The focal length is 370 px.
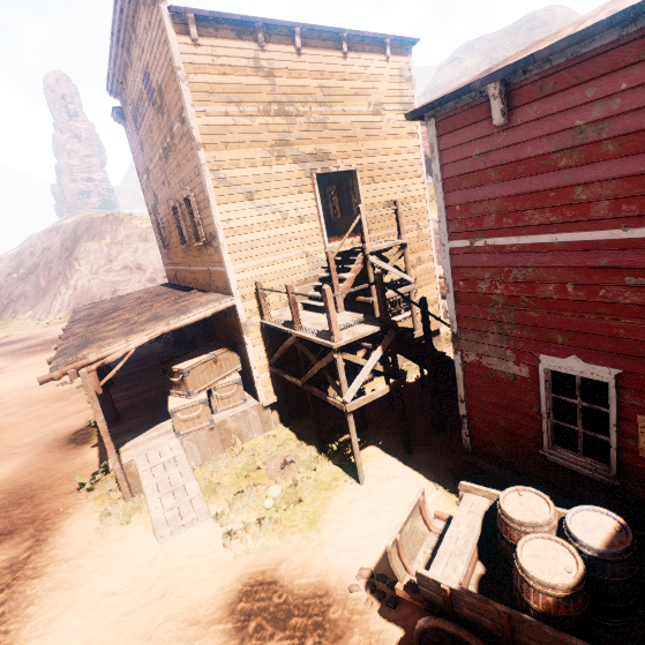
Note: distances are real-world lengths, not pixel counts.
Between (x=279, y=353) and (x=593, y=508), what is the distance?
23.6 ft

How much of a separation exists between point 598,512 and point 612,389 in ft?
4.81

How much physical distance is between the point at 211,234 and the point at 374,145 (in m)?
6.13

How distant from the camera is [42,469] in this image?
1189 centimetres

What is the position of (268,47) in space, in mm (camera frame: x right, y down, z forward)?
(-1467, -7476, 9759)

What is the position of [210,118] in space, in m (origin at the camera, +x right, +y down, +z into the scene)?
(-2.84, -5.22, 9.27)

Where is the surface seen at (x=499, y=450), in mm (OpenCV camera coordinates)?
(3117, 2242, 6517)

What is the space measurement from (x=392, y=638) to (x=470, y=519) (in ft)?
6.68

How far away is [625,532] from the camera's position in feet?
13.0

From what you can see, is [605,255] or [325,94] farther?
[325,94]

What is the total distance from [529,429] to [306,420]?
22.8 ft

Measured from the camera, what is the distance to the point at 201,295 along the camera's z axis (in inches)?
467

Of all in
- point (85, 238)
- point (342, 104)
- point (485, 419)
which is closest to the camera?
point (485, 419)

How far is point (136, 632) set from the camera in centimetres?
624

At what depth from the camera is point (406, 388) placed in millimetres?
12207

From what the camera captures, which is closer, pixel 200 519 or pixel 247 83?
pixel 200 519

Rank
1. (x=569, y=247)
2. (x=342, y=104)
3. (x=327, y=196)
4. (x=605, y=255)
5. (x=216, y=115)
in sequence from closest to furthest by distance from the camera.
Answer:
(x=605, y=255)
(x=569, y=247)
(x=216, y=115)
(x=342, y=104)
(x=327, y=196)

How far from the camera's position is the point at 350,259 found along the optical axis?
1015cm

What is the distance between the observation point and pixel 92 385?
8634 millimetres

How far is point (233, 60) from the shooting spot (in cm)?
935

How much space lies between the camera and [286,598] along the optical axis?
246 inches

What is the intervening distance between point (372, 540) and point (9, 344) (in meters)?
42.1

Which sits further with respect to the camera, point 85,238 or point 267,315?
point 85,238
